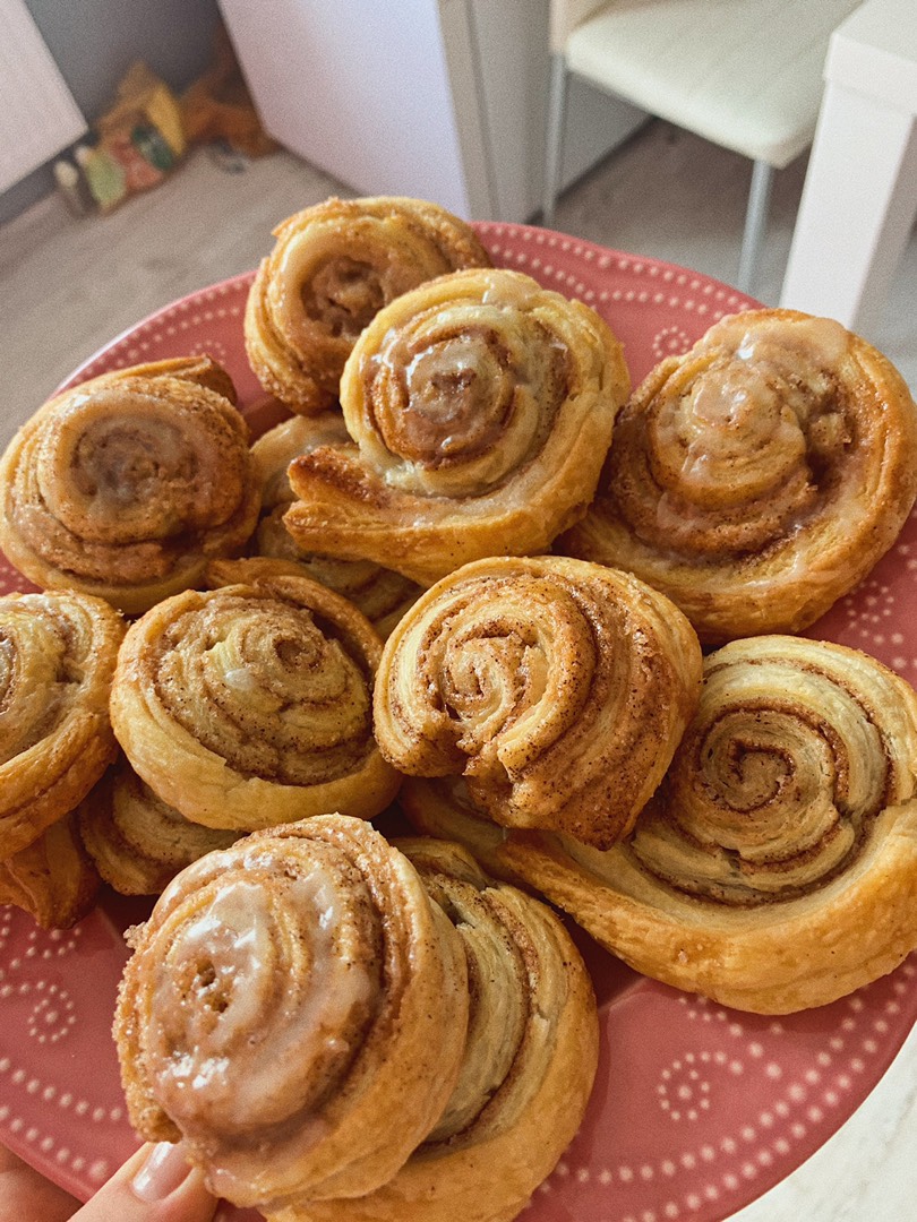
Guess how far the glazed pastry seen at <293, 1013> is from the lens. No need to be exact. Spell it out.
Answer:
Twenty-six centimetres.
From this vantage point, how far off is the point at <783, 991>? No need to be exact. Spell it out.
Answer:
Twenty-nine centimetres.
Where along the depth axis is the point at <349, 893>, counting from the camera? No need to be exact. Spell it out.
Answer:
Twenty-seven centimetres.
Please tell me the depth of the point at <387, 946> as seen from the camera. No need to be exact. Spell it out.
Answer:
Twenty-seven centimetres.
